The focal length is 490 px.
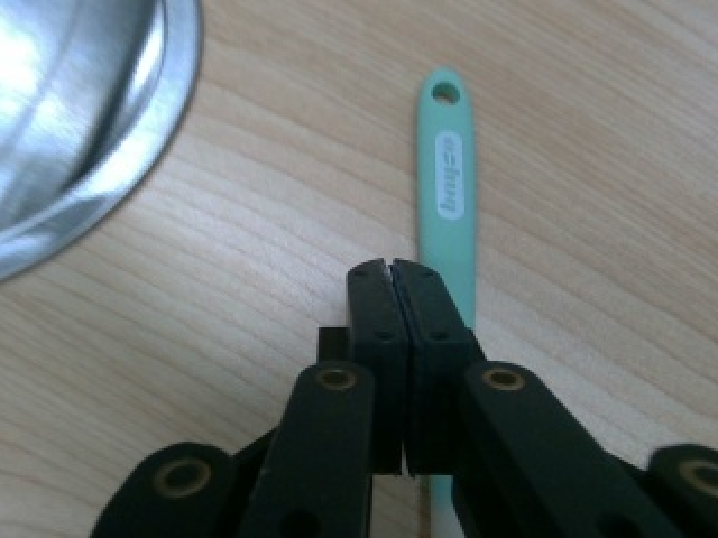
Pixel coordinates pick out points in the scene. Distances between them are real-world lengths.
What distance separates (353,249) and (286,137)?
1.43 inches

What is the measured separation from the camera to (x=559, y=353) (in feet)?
0.40

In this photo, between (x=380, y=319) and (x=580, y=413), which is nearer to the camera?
(x=380, y=319)

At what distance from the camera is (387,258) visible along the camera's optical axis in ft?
0.41

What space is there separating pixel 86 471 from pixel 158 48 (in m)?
0.11

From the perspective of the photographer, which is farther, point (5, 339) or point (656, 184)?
point (656, 184)

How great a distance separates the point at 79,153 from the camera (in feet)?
0.41

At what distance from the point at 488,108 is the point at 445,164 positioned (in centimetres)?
2.6

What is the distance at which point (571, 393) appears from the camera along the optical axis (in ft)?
0.39

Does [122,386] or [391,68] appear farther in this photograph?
[391,68]

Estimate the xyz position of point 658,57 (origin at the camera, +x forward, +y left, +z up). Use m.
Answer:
(0.147, -0.089, 0.063)

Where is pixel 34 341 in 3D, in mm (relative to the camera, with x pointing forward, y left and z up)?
(114, 78, -17)

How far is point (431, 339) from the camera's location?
75 mm

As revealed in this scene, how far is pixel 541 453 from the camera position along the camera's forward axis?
0.06 metres

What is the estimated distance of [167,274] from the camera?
0.395 ft

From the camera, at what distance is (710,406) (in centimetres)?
12.1

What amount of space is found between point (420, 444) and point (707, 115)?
13.3 cm

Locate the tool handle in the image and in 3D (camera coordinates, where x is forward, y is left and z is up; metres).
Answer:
(445, 191), at (0.125, -0.022, 0.020)
